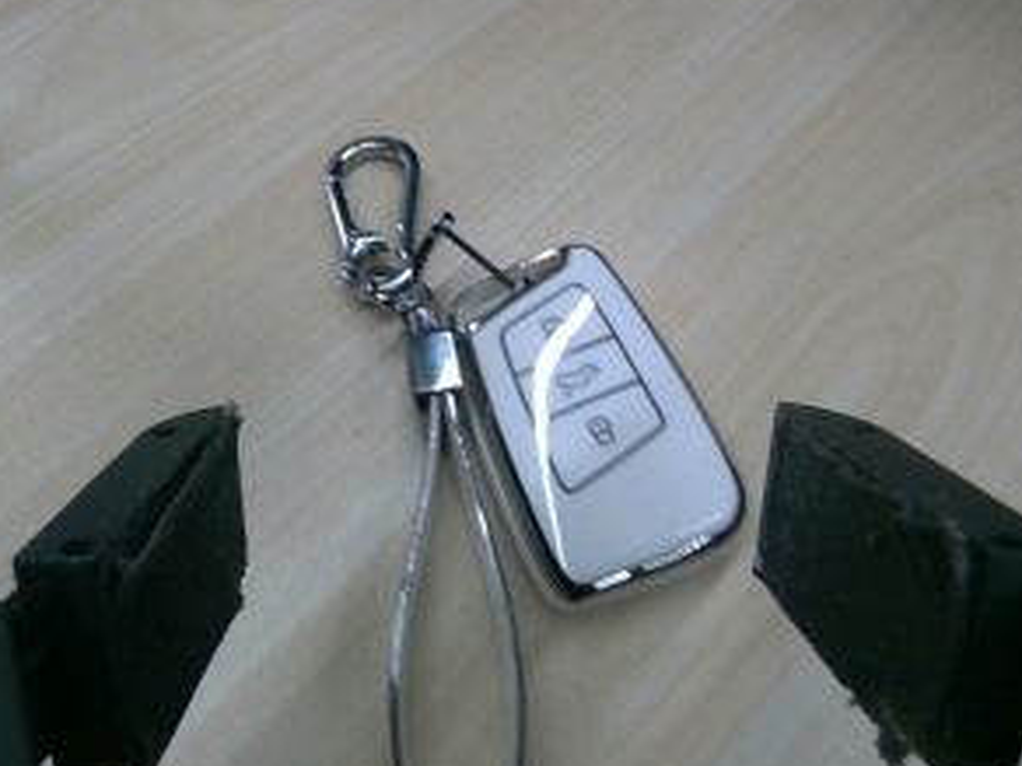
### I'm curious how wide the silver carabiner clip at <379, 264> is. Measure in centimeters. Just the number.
1.6

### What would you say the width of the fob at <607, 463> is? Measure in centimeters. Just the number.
3.9

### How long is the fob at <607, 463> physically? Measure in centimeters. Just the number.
6.4

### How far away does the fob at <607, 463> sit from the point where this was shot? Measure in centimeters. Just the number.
13.4

